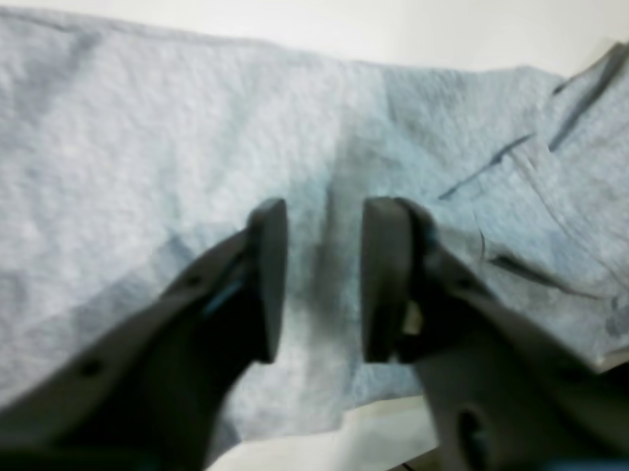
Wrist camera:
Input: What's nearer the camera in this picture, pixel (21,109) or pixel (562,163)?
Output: pixel (21,109)
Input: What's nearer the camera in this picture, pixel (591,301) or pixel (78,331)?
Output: pixel (78,331)
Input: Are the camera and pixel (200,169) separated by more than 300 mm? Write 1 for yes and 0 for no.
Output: 0
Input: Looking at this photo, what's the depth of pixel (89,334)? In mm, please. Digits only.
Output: 167
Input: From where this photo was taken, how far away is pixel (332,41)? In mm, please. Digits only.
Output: 185
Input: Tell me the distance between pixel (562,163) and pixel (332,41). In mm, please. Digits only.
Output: 177
